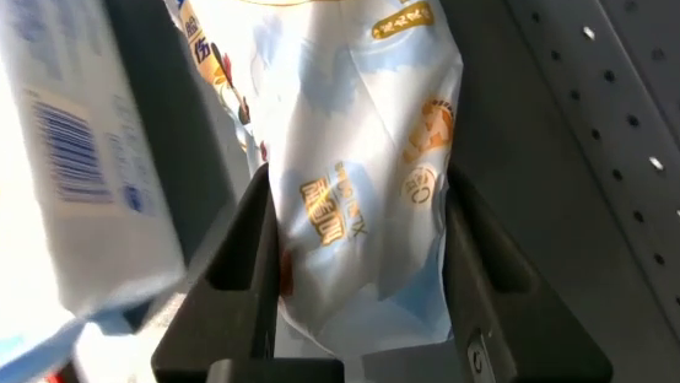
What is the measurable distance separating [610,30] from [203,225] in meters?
0.219

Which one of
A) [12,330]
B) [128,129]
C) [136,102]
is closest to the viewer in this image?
[12,330]

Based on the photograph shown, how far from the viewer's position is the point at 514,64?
23.7 centimetres

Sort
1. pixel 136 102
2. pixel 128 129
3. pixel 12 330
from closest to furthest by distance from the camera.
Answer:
pixel 12 330 → pixel 128 129 → pixel 136 102

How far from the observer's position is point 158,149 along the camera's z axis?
197mm

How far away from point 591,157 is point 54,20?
26.1cm

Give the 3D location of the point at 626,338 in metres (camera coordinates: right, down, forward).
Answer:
(0.159, 0.081, 0.229)

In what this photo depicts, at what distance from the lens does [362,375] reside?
20.3 centimetres

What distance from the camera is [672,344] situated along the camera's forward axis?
0.756 feet

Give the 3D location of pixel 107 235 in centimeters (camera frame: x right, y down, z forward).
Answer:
(-7.0, 1.3, 11.7)

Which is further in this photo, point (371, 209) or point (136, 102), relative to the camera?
point (136, 102)

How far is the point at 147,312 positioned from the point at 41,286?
103mm

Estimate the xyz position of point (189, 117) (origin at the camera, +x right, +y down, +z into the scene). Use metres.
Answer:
(-0.076, -0.038, 0.200)

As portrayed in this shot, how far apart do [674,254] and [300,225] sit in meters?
0.218

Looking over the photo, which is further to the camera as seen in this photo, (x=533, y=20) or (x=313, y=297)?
(x=533, y=20)

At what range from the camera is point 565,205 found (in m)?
0.233

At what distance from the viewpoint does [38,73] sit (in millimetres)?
109

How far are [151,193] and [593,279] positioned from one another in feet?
0.770

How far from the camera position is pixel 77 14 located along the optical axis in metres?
0.141

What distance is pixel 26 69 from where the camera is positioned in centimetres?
10.4

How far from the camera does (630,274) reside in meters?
0.233

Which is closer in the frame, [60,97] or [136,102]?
[60,97]

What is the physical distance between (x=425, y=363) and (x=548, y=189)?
0.119m
